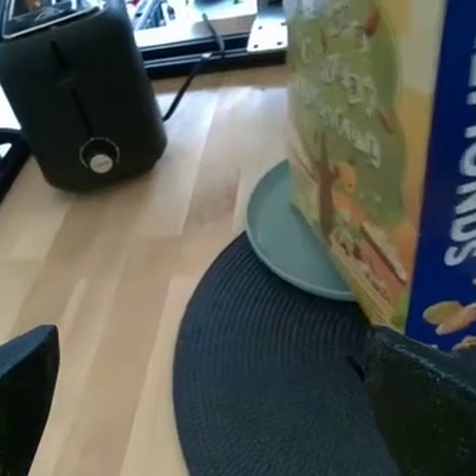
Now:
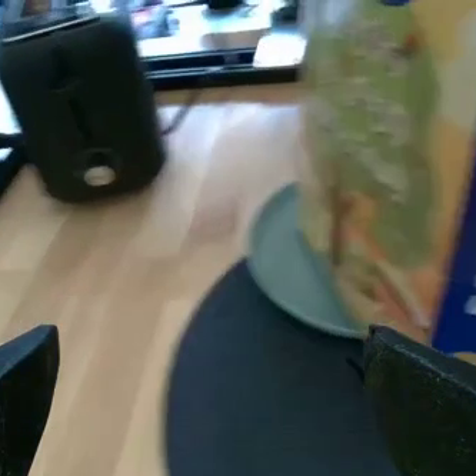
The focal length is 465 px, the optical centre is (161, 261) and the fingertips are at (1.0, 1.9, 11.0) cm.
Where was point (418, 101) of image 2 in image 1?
[383, 73]
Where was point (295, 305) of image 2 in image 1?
[293, 274]
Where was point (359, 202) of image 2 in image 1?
[343, 171]
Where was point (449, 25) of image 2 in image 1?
[402, 1]
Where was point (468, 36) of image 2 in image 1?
[418, 10]
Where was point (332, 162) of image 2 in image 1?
[316, 135]
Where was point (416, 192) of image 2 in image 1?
[388, 156]
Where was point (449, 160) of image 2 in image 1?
[413, 124]
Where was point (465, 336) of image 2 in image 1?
[442, 287]
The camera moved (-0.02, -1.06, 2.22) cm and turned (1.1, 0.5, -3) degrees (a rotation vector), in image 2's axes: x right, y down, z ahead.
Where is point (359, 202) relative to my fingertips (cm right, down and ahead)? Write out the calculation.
Same point in image 1: (343, 171)
Lens distortion: small
With the camera's turn undone = (343, 171) rotated by (-1.1, -0.5, 3) degrees = (342, 190)
Shift in x = 342 - 359 = -17 px
Pixels from centre = 342 - 161 = 181 px
Depth = (focal length * move right - pixels from centre * move ahead) / shift = (465 * (-0.02) - 181 * 2.22) / (-17) = (-9.3 - 401.82) / (-17) = -411.12 / (-17) = 24.2 cm
Right of the camera = (x - centre x) * depth / focal length = (359 - 161) * 24.2 / 465 = 10.3 cm
Down from the camera = (y - centre y) * depth / focal length = (202 - 261) * 24.2 / 465 = -3.1 cm
From the fingertips = (right, down, depth) - fingertips = (10.3, -3.1, 24.2) - (1.0, 1.9, 11.0) = (9.3, -5.0, 13.2) cm
Between the fingers? no
